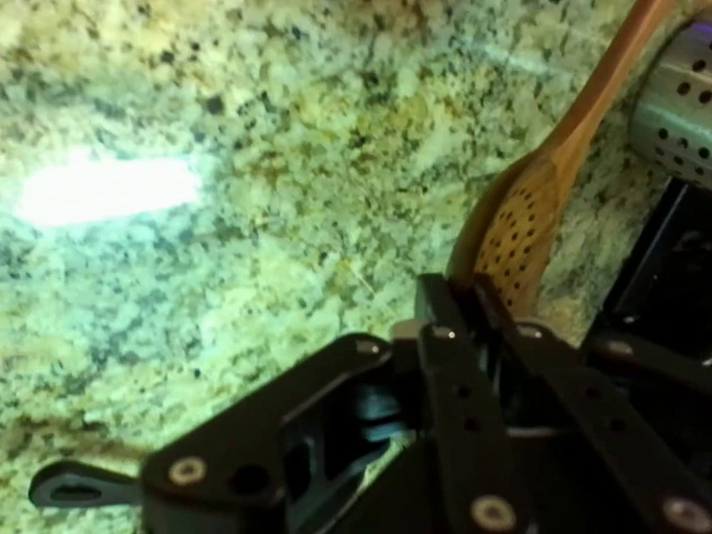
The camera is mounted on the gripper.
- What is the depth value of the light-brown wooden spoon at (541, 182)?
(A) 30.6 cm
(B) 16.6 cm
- (B) 16.6 cm
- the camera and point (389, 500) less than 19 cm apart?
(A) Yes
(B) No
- (A) Yes
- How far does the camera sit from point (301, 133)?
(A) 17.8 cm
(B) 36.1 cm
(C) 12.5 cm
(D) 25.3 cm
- (D) 25.3 cm
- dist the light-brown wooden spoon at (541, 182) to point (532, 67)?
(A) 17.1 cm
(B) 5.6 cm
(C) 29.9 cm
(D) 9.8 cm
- (A) 17.1 cm
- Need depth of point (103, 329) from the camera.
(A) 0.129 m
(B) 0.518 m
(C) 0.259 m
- (C) 0.259 m
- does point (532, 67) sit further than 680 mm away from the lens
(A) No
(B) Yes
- (A) No
